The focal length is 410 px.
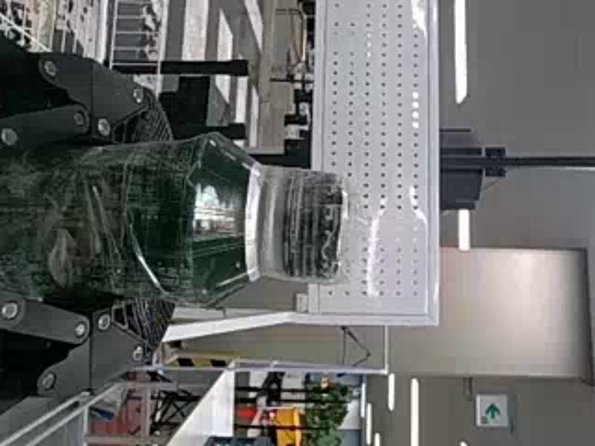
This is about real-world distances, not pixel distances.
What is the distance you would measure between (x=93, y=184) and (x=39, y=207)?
2.0cm

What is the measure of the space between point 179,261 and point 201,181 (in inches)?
0.96

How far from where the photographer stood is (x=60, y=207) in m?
0.13

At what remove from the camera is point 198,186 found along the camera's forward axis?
11.8 centimetres

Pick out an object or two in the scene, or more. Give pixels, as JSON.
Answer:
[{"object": "clear bottle", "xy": [225, 218]}]

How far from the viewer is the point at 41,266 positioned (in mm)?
132

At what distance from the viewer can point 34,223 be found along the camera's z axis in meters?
0.13

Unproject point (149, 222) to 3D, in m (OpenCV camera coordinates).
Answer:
(-0.043, 0.000, 0.120)

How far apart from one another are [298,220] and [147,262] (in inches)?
1.84

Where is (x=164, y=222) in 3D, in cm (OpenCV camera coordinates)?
(-3.8, 0.0, 11.8)

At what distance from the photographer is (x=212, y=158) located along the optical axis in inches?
4.79

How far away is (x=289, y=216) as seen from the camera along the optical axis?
12.4 cm

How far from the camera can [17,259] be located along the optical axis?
13.4 cm

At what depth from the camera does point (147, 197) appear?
12.0 cm

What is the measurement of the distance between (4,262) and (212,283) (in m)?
0.07
